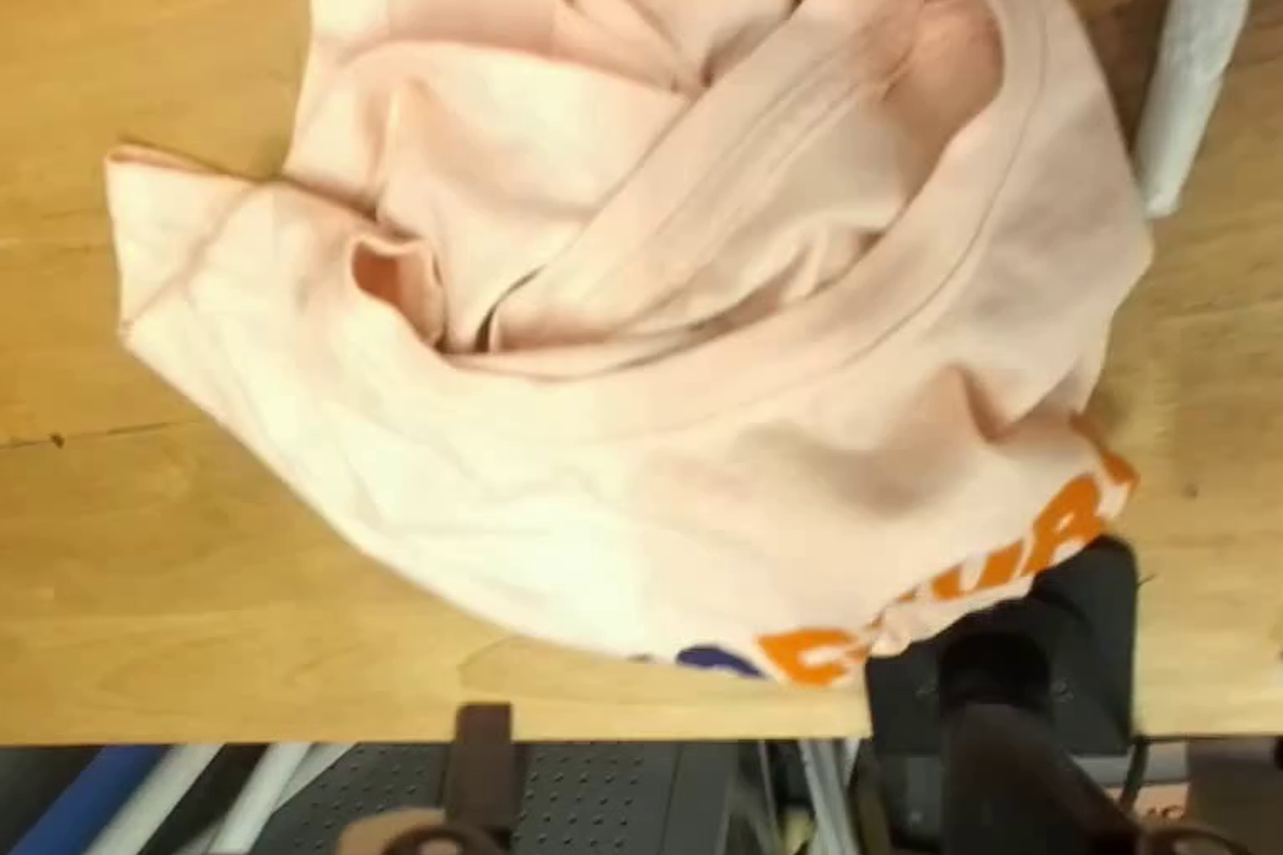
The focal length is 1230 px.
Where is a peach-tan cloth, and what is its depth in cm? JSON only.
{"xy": [639, 317], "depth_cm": 27.6}
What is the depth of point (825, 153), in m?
0.252
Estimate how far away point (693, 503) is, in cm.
29.1
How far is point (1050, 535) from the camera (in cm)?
29.7
